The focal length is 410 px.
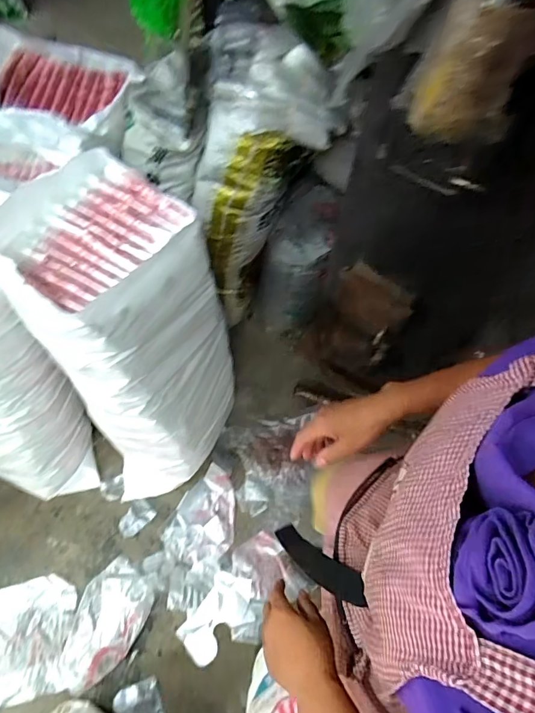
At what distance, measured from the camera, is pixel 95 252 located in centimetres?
73.4

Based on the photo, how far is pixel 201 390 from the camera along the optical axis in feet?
3.375

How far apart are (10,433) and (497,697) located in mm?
1066

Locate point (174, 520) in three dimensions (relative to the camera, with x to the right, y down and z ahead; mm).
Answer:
(-278, 489, 1182)

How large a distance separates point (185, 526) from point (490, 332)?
104.1 centimetres

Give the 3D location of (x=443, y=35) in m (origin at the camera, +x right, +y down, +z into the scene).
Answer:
(0.194, -0.359, 0.497)

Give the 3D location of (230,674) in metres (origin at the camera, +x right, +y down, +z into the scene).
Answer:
(-0.098, 0.816, 1.008)

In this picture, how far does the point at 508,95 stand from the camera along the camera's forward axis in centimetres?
52.8

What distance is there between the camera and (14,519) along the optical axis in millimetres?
1146

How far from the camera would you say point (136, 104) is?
105.3 centimetres

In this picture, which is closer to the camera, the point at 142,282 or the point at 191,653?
the point at 142,282

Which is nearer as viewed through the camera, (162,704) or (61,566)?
(162,704)

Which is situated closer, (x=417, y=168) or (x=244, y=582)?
(x=417, y=168)

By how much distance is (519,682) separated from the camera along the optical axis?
16.9 centimetres

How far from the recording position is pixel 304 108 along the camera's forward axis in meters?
0.902

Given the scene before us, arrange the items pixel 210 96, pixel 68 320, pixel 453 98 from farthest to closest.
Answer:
pixel 210 96 → pixel 68 320 → pixel 453 98

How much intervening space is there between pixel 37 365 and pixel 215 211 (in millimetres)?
579

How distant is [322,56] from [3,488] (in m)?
1.398

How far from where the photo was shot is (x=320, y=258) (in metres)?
1.204

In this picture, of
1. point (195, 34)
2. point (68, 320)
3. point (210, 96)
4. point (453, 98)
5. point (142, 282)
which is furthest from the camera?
point (195, 34)

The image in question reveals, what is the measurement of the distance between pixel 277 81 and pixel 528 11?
527mm

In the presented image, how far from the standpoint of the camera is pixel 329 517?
32.03 inches

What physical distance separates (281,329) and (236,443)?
46.6 centimetres
